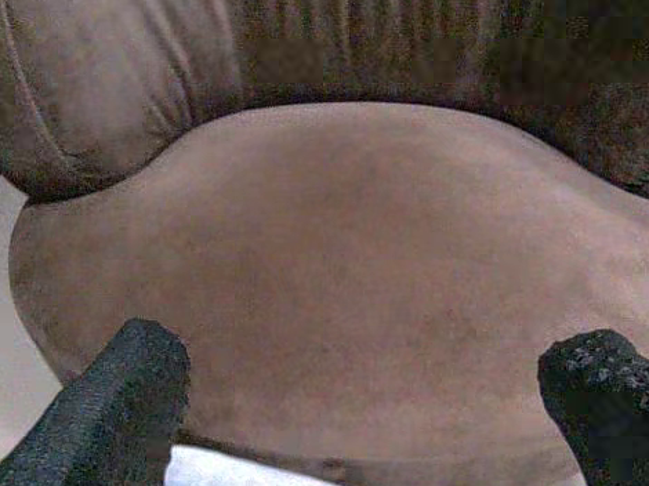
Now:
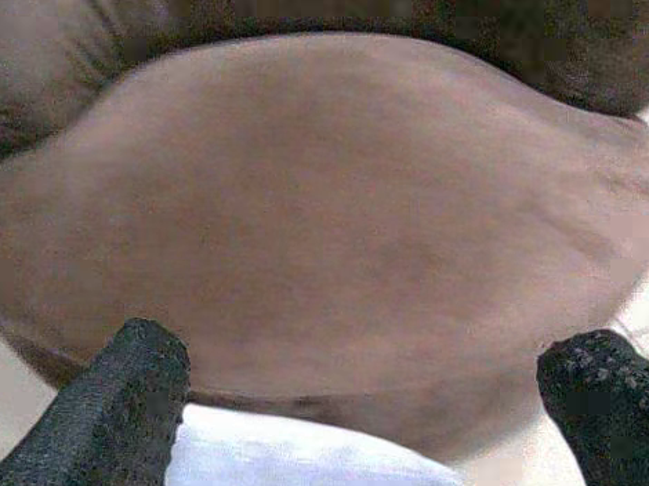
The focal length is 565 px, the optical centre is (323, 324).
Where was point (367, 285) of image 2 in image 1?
[405, 352]
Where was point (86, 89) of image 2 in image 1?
[156, 140]
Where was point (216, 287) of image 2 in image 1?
[256, 340]
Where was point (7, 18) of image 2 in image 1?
[96, 74]
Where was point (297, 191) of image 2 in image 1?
[345, 253]
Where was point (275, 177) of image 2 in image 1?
[325, 238]
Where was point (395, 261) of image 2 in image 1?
[435, 331]
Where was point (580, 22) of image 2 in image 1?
[639, 113]
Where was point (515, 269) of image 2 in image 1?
hidden
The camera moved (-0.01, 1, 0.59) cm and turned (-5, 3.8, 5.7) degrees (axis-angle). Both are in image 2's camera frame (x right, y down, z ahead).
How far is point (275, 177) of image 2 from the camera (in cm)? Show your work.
In image 1: (325, 238)
Lens distortion: small
Without the rotation = (325, 238) rotated by (5, -3.8, -5.7) degrees = (276, 189)
Shift in y = 189 − 177 = 12 px
Pixels from centre = 189 − 324 = -135 px
Depth = (focal length × move down − pixels from centre × move ahead) / shift = (565 × 1 − (-135) × 0.59) / 12 = (565 − (-79.65)) / 12 = 644.65 / 12 = 53.7 cm
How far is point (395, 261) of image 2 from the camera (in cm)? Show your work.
In image 1: (435, 331)
Lens distortion: small
Without the rotation = (435, 331) rotated by (5, -3.8, -5.7) degrees = (395, 273)
Shift in y = 273 − 261 = 12 px
Pixels from centre = 273 − 324 = -51 px
Depth = (focal length × move down − pixels from centre × move ahead) / shift = (565 × 1 − (-51) × 0.59) / 12 = (565 − (-30.09)) / 12 = 595.09 / 12 = 49.6 cm
